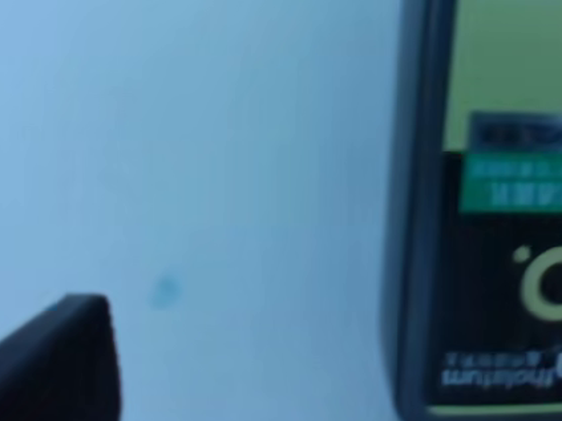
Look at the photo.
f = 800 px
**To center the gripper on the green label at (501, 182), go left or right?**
right

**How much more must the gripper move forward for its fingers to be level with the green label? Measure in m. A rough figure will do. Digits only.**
0.07

